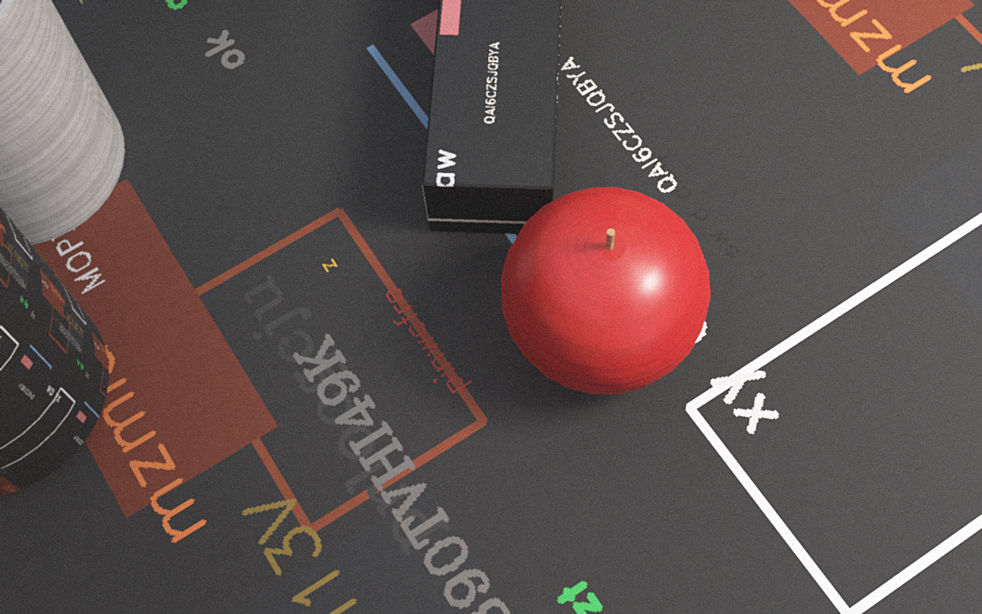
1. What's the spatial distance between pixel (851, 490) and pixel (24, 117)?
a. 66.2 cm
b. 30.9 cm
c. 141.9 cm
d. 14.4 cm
b
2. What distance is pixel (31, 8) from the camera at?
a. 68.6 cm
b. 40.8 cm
b
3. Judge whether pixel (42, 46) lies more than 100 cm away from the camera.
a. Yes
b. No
b
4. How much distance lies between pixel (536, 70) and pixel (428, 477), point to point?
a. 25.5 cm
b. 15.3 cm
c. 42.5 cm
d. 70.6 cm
b
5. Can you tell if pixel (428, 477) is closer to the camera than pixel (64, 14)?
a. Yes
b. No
a
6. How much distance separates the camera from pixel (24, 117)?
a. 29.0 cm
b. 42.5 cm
b
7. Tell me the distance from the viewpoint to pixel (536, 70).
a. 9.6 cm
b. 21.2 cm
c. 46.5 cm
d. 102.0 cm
c
